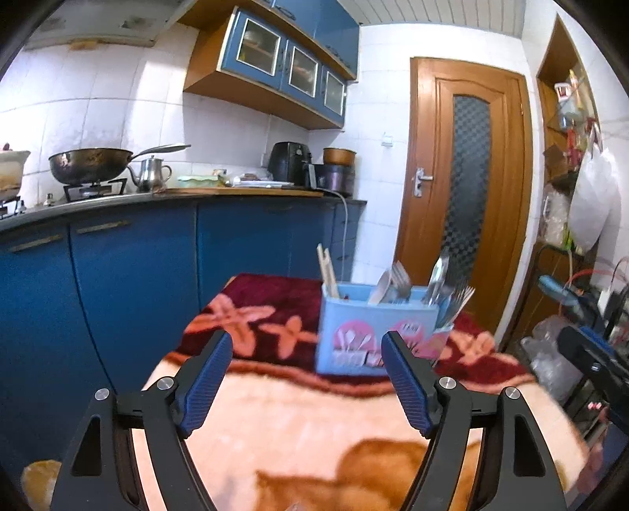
greater camera distance (the blanket-covered tabletop at x=299, y=417, the spot at pixel x=214, y=143):
The spot at pixel x=214, y=143.
the spot at pixel x=103, y=279 distance from the blanket-covered tabletop at x=299, y=417:
561mm.
foreground pick, the spot at pixel x=477, y=380 vs the spot at pixel x=162, y=294:
The spot at pixel x=477, y=380.
true distance the spot at pixel x=426, y=337 to the spot at pixel x=143, y=115:
1263mm.
the spot at pixel x=143, y=115 vs the spot at pixel x=426, y=337 closest:
The spot at pixel x=426, y=337.
the spot at pixel x=103, y=279 distance from viewpoint:
441mm.
d(the spot at pixel x=477, y=380, the spot at pixel x=214, y=143):
1402mm.
depth to the spot at pixel x=333, y=208:
1316mm.
